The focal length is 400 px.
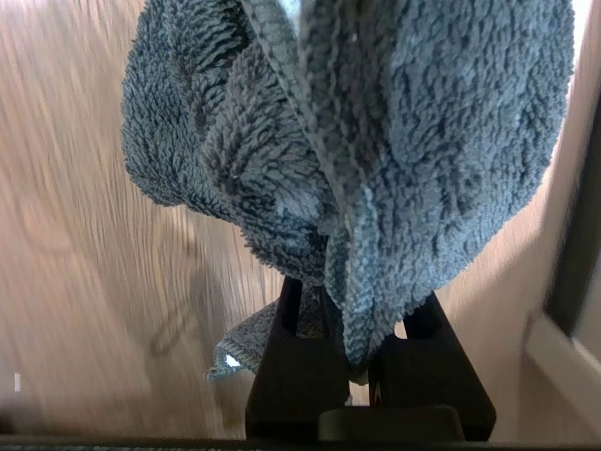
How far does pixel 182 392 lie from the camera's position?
48.0cm

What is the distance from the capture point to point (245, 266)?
16.53 inches

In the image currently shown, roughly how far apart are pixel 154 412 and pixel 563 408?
54.9 centimetres

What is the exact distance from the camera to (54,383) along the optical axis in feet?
1.467

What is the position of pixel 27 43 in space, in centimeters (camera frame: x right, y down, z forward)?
(-20.8, -13.8, 30.7)

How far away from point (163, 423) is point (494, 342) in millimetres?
432

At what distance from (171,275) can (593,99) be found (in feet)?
1.485

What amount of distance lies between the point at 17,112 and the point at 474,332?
0.535 m

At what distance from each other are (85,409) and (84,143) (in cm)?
31.6

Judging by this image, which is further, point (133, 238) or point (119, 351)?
point (119, 351)

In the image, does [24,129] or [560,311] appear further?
[560,311]

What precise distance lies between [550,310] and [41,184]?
58.1cm

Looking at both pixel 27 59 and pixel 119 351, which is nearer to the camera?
pixel 27 59

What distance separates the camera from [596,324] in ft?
1.394

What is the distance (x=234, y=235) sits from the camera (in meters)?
0.403

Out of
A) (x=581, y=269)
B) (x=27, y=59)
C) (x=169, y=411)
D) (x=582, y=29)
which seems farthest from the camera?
(x=169, y=411)

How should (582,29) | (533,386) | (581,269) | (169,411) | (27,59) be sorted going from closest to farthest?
(27,59) → (582,29) → (581,269) → (169,411) → (533,386)

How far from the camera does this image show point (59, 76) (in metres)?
0.319

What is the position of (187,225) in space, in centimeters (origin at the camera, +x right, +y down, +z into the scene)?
(-11.0, -0.1, 39.0)

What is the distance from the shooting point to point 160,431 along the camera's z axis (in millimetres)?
517

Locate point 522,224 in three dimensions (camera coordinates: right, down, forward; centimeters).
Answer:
(24.8, -0.2, 44.4)

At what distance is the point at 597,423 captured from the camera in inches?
16.94

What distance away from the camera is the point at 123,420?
48.5 centimetres
